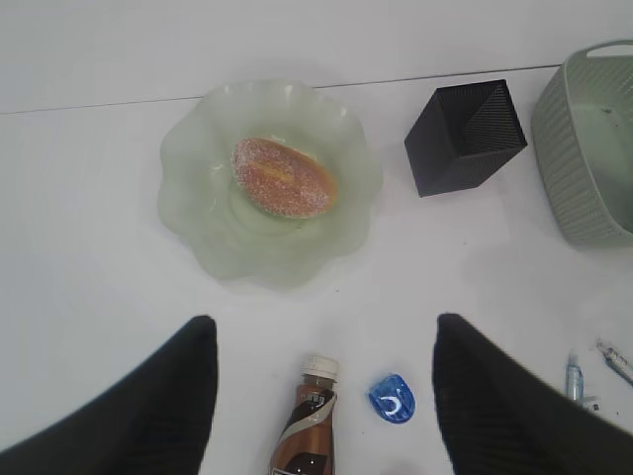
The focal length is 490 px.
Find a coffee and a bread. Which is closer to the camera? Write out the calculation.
Coffee: pixel (310, 430), depth ~ 41.5 cm
Bread: pixel (284, 177), depth ~ 46.5 cm
Comparison: 41.5 < 46.5
Closer to the camera: coffee
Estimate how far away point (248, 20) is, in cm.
58.9
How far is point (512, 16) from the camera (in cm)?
63.0
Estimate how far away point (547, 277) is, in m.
0.529
